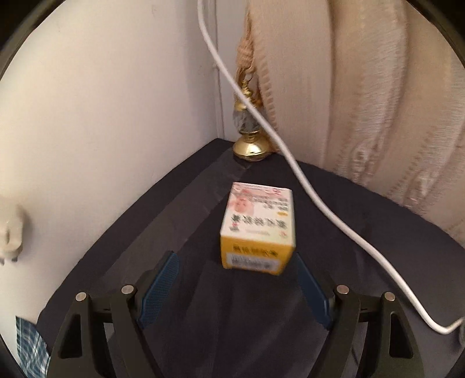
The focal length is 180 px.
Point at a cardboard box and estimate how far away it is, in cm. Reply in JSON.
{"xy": [257, 236], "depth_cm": 10.1}
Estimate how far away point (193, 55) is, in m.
0.160
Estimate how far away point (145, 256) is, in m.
0.136
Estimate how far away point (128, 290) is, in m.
0.065
